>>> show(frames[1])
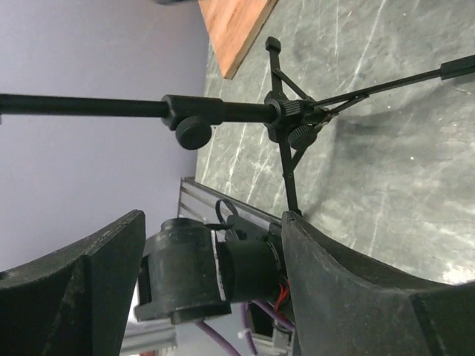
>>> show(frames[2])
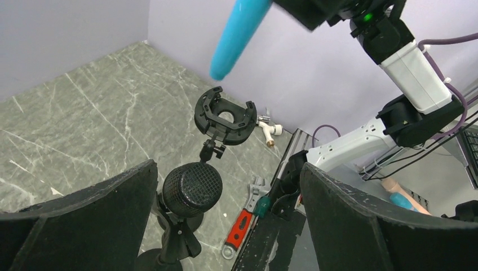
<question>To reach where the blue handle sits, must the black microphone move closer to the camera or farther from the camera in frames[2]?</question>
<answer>farther</answer>
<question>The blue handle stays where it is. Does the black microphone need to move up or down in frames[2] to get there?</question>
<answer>up</answer>
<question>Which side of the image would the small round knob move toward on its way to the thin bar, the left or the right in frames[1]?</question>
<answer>left</answer>
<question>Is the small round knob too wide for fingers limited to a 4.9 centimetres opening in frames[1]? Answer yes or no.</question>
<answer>no</answer>
